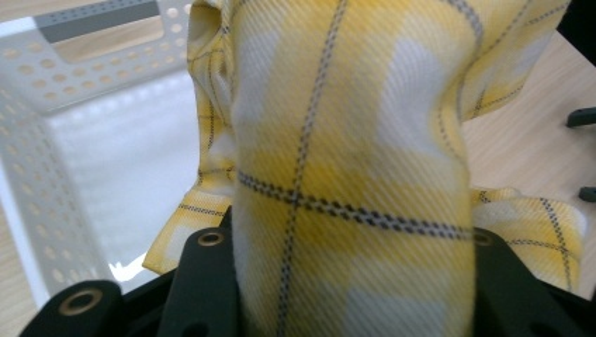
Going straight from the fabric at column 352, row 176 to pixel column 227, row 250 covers 43 mm.
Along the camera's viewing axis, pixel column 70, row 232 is 202 mm out.
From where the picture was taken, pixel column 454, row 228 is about 55 mm away.
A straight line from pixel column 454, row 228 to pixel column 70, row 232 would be 234 mm long.
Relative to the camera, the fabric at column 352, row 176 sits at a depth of 55 mm.
